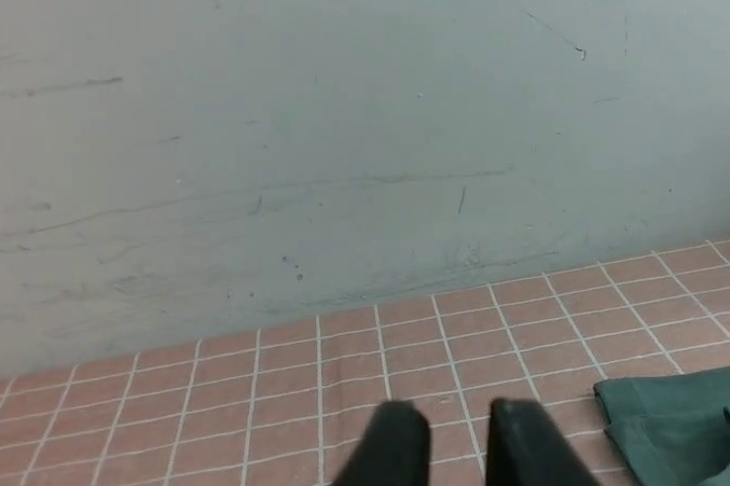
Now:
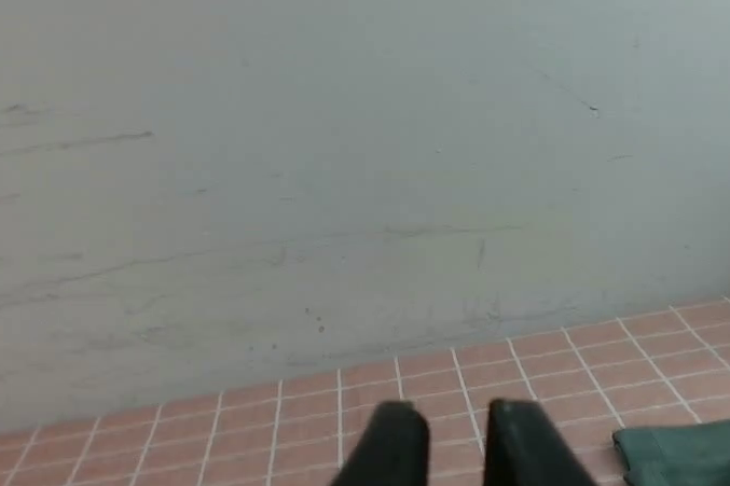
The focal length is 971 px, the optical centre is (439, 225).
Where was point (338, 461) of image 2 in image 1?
[319, 420]
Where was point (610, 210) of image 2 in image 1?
[594, 154]
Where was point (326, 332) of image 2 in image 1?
[304, 280]
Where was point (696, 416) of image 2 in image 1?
[677, 366]
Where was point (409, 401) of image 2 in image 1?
[389, 350]
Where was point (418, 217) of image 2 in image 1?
[397, 163]
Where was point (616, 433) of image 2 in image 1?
[597, 385]
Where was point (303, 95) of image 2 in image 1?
[276, 38]
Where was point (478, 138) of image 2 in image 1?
[458, 82]
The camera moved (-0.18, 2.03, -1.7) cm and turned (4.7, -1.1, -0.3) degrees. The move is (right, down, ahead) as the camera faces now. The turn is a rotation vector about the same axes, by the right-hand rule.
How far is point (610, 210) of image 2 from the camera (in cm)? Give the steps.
Match in image 1: (594, 154)
Lens distortion: small
Corrected for the turn = (594, 154) rotated by (-4.7, 1.1, 0.3) degrees = (613, 235)
Parallax in y = 235 - 210 = 25 px
Pixels from centre = 235 - 225 = 10 px
Depth = (focal length × move down - pixels from centre × move ahead) / parallax = (971 × 2.03 - 10 × (-1.7)) / 25 = (1971.13 - (-17)) / 25 = 1988.13 / 25 = 79.5 cm
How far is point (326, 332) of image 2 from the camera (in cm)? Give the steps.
Match in image 1: (304, 280)
Lens distortion: small
Corrected for the turn = (304, 280) rotated by (-4.7, 1.1, 0.3) degrees = (321, 360)
Parallax in y = 360 - 332 = 28 px
Pixels from centre = 360 - 225 = 135 px
Depth = (focal length × move down - pixels from centre × move ahead) / parallax = (971 × 2.03 - 135 × (-1.7)) / 28 = (1971.13 - (-229.5)) / 28 = 2200.63 / 28 = 78.6 cm
